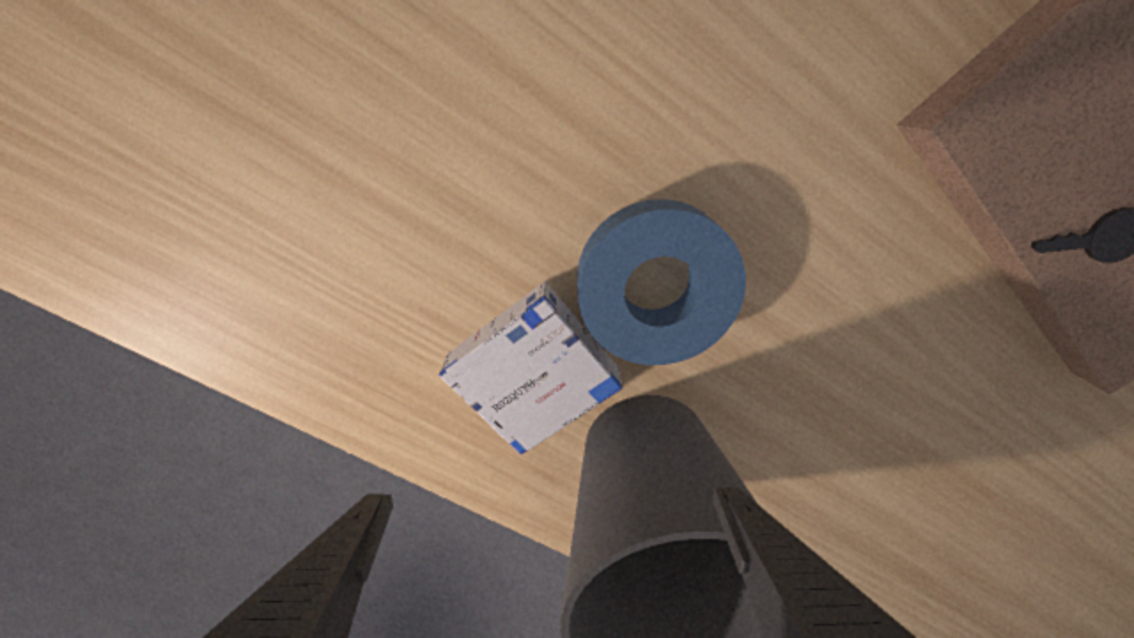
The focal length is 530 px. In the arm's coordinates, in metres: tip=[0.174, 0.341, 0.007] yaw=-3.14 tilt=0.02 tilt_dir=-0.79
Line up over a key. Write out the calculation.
Key: at (1099, 238)
Where the gripper would land: (555, 332)
Error right in the image ≈ 0.215 m
Error up in the image ≈ 0.043 m
Image right, in the arm's axes = (cos(yaw), sin(yaw)) = (cos(-3.14), sin(-3.14)) = (-1.000, -0.002)
Image up, in the arm's axes = (-sin(yaw), cos(yaw)) = (0.002, -1.000)
Move = error right * image right + error up * image up = 0.215 * (-1.000, -0.002) + 0.043 * (0.002, -1.000) = (-0.215, -0.043) m
Goal = tip + move = (0.174, 0.341) + (-0.215, -0.043) = (-0.041, 0.298) m
Length of the move = sqrt((-0.215)^2 + (-0.043)^2) = 0.219 m
Lined up already (within 0.02 m)? 0.219 >= 0.02, so no
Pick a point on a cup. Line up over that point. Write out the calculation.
Cup: at (644, 505)
Where the gripper would land: (555, 332)
Error right in the image ≈ 0.031 m
Error up in the image ≈ -0.038 m
Image right, in the arm's axes = (cos(yaw), sin(yaw)) = (cos(-3.14), sin(-3.14)) = (-1.000, -0.002)
Image up, in the arm's axes = (-sin(yaw), cos(yaw)) = (0.002, -1.000)
Move = error right * image right + error up * image up = 0.031 * (-1.000, -0.002) + (-0.038) * (0.002, -1.000) = (-0.031, 0.038) m
Goal = tip + move = (0.174, 0.341) + (-0.031, 0.038) = (0.143, 0.379) m
Length of the move = sqrt((-0.031)^2 + 0.038^2) = 0.049 m
Lined up already (within 0.02 m)? 0.049 >= 0.02, so no
